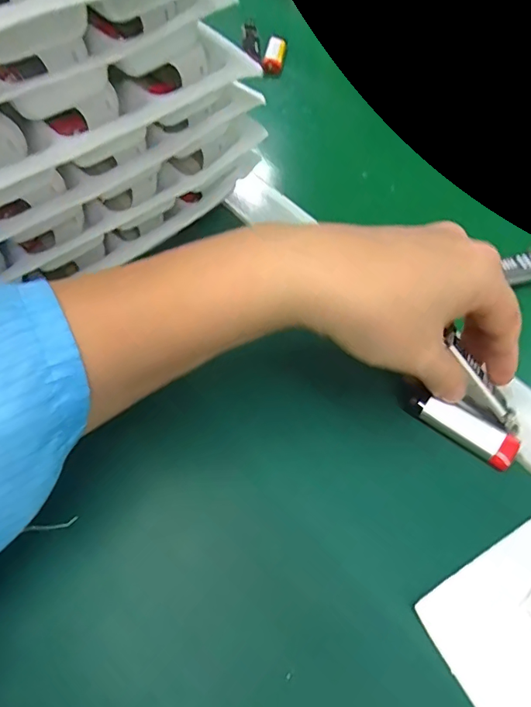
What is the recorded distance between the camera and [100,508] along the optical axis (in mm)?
231

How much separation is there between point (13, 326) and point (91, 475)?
0.276 ft

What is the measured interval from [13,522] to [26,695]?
8.3 centimetres

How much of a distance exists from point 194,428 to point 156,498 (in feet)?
0.13

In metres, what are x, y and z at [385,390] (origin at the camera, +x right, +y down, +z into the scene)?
(0.063, 0.019, 0.260)

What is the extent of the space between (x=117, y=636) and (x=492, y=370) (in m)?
0.22

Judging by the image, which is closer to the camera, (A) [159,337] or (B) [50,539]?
(A) [159,337]

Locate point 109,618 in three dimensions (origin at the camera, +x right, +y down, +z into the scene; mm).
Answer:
(-71, 121, 225)

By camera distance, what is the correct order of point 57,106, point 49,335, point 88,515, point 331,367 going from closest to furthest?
point 49,335 → point 57,106 → point 88,515 → point 331,367

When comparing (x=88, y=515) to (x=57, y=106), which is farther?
(x=88, y=515)

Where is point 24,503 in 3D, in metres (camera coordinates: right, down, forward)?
(-0.089, 0.055, 0.180)

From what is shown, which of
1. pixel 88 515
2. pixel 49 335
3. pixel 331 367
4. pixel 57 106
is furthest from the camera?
pixel 331 367

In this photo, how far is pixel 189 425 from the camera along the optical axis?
243 millimetres

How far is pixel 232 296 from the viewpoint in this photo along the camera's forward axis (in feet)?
0.58

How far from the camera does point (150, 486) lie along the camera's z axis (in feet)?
0.79

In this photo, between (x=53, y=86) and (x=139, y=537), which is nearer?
(x=53, y=86)

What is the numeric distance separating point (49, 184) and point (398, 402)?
0.20 metres

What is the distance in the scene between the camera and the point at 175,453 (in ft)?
0.80

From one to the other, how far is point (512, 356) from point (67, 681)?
0.25 m

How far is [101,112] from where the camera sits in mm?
233

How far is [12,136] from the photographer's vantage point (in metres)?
0.21

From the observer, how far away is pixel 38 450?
0.576ft

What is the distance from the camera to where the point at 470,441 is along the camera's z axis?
0.25m
